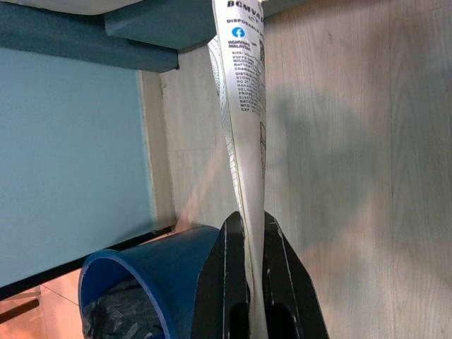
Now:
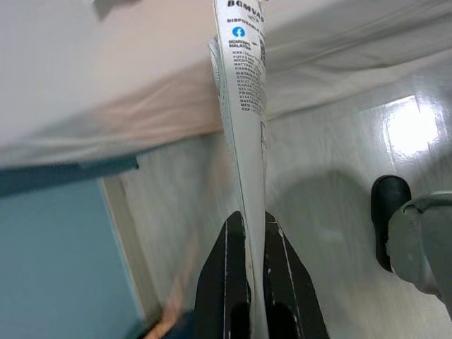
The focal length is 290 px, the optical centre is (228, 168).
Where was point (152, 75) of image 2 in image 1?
out of view
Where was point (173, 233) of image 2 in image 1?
[199, 143]
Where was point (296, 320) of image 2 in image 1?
on the gripper
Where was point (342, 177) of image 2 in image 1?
[407, 96]
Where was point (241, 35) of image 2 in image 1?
moved
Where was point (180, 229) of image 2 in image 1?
[207, 140]
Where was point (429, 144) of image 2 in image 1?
out of view
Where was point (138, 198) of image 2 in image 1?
[173, 101]
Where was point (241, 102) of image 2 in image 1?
moved
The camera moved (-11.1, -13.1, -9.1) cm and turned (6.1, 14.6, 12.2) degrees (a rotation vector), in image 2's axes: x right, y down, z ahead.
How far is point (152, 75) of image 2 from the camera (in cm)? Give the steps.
In image 1: out of view, so can't triangulate
Depth by eye ≈ 27.4 cm
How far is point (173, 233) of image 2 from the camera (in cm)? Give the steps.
In image 1: (199, 143)
Lens distortion: small
Corrected for the turn = (199, 143) rotated by (-6.1, -14.6, -12.2) degrees = (120, 189)
Shift in x = 120 − 173 = -53 px
Pixels from centre = 120 − 228 = -108 px
Depth = (focal length × move right − pixels from centre × move ahead) ÷ shift = (290 × (-11.1) − (-108) × (-9.1)) ÷ (-53) = (-3219 − 982.8) ÷ (-53) = -4201.8 ÷ (-53) = 79.3 cm
